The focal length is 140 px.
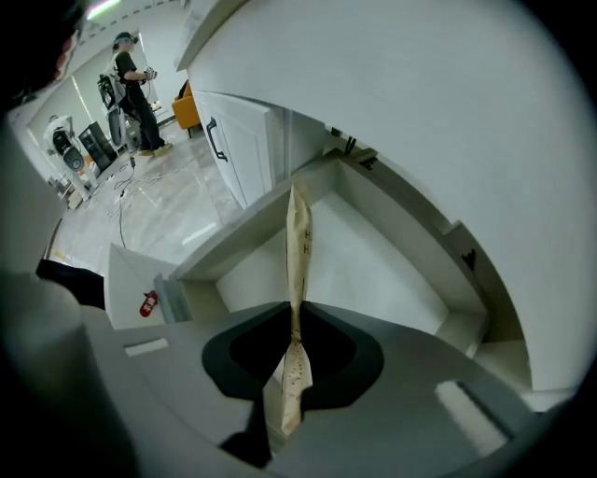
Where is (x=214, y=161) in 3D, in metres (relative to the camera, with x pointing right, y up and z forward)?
(-0.776, 0.664, 1.083)

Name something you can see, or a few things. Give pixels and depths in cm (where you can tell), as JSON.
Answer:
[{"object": "cabinet door", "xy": [237, 141], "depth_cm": 21.2}, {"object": "person", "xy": [131, 75]}]

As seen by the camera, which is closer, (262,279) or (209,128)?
(262,279)

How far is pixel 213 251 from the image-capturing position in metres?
0.137

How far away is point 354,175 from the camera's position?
0.530 feet

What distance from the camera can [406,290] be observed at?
158mm

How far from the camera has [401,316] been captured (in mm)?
149

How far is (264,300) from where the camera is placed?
169 mm

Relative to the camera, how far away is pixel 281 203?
0.519ft

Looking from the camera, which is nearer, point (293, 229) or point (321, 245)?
point (293, 229)

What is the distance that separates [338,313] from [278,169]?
165mm

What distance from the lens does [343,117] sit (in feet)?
0.214

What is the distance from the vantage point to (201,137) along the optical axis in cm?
137.9

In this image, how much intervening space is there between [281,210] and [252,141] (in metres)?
0.103

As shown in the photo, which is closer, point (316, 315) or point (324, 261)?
point (316, 315)

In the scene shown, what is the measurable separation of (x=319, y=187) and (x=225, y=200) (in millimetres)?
849

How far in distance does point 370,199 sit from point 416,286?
0.138 m

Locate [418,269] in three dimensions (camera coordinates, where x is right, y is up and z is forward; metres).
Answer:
(0.167, -0.048, 0.162)
